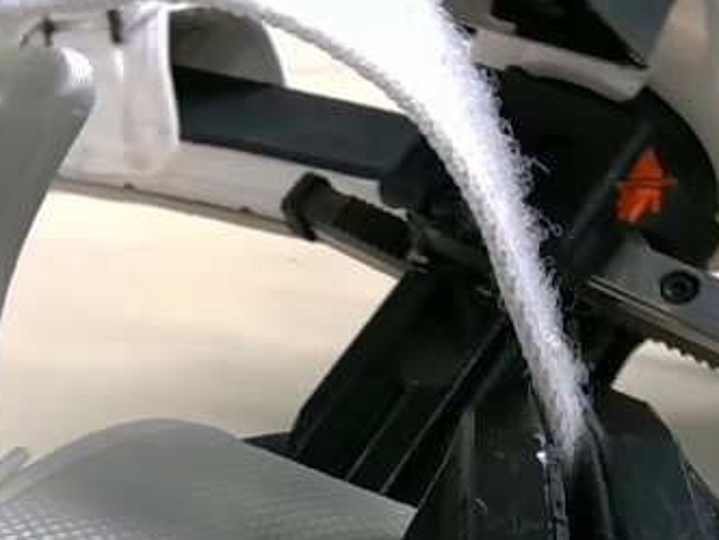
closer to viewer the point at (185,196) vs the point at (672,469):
point at (672,469)
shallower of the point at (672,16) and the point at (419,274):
point at (672,16)
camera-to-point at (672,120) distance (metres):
0.128
